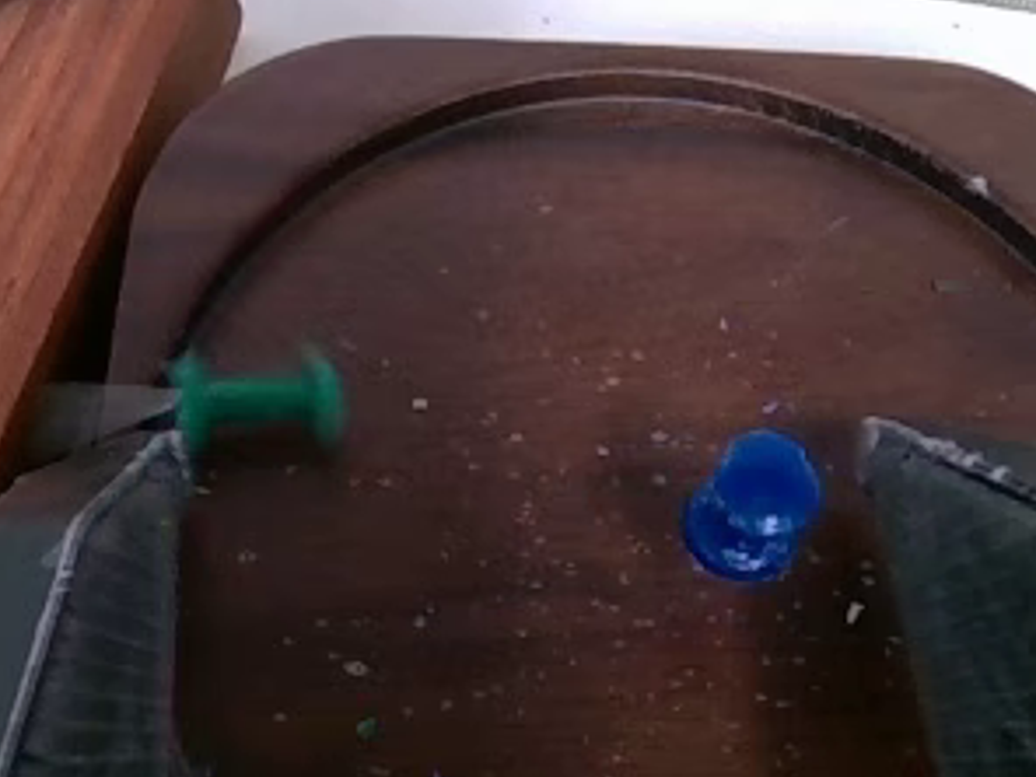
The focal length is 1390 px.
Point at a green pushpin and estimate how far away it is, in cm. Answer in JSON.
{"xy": [260, 400], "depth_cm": 11.3}
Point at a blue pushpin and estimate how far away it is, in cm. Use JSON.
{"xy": [754, 505], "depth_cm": 10.4}
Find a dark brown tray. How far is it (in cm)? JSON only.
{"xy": [565, 761], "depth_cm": 10.2}
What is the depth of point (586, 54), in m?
0.130
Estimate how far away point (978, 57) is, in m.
0.144
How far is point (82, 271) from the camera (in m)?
0.118
